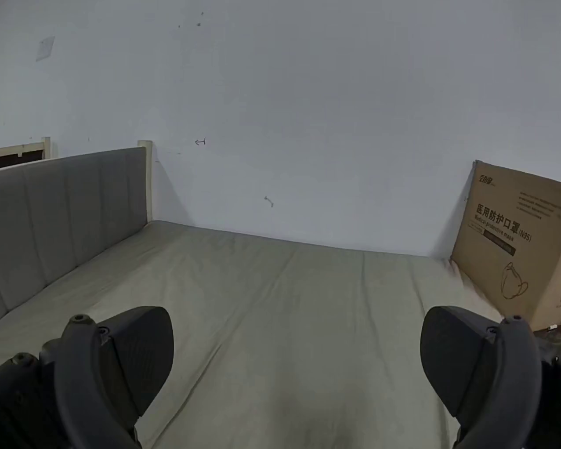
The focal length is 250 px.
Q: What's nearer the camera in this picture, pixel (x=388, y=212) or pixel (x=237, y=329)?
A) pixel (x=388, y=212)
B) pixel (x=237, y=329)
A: B
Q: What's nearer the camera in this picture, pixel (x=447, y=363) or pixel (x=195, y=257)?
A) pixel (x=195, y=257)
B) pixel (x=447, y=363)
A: B
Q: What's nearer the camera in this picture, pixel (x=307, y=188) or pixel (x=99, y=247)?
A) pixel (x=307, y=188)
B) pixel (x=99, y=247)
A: B
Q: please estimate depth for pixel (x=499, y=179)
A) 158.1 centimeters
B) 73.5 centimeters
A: B
